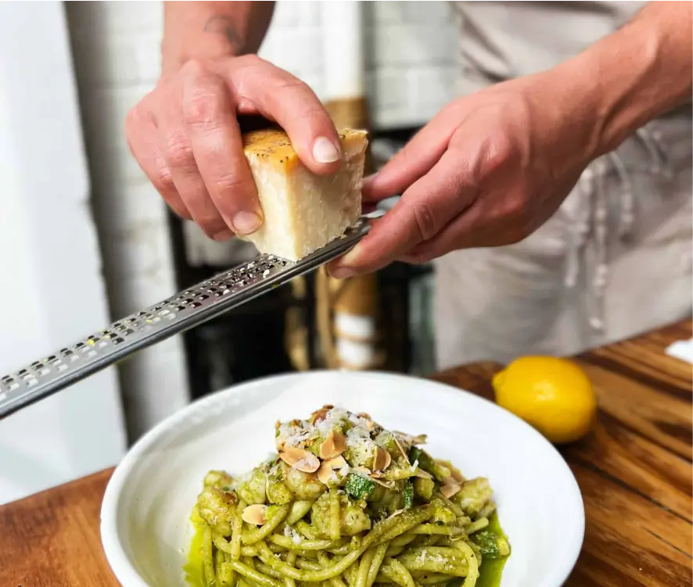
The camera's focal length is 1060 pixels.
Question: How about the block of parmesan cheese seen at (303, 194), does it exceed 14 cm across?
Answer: nope

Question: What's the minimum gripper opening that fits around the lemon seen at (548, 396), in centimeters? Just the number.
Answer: 4.9

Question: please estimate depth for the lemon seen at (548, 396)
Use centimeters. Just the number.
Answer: 69.7

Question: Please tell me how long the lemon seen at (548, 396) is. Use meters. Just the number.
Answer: 0.070

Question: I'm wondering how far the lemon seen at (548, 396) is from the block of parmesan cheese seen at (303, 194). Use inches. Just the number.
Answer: 8.6

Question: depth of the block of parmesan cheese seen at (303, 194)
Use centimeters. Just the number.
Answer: 61.4

